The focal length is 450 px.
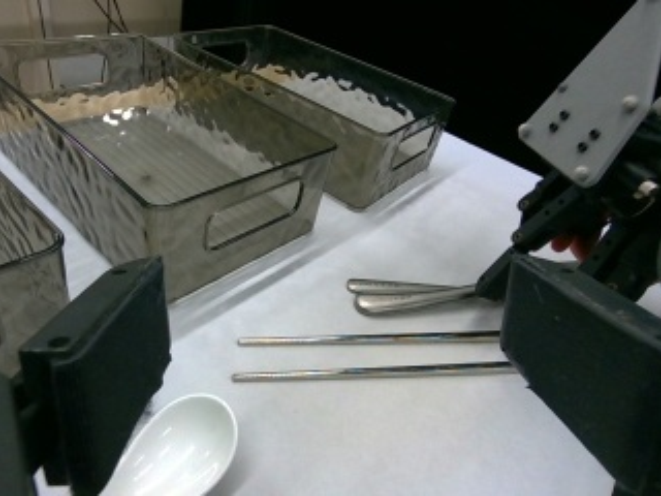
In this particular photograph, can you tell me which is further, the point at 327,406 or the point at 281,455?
the point at 327,406

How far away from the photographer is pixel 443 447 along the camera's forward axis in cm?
24.0

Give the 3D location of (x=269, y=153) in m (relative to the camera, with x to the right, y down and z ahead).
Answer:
(-0.051, -0.078, 0.370)

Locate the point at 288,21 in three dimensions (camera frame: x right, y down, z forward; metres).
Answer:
(-0.092, -0.486, 0.956)

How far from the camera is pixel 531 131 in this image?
9.94 inches

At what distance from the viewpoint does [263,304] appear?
0.954 feet

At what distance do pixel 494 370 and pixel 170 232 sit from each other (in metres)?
0.215

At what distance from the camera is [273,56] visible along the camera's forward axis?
0.569 metres

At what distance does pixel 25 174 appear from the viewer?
331mm

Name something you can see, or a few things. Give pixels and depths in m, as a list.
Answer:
- white ceramic spoon (174, 451): 0.205 m

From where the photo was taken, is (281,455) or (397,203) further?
(397,203)

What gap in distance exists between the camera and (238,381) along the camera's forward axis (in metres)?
0.243

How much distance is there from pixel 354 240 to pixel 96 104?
0.291 meters

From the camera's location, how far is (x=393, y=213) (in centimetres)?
41.3

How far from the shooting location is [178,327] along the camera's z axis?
0.261 m

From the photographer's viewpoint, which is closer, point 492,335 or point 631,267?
point 631,267

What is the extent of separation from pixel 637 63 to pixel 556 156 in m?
0.052

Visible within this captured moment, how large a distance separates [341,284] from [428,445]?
0.404 ft
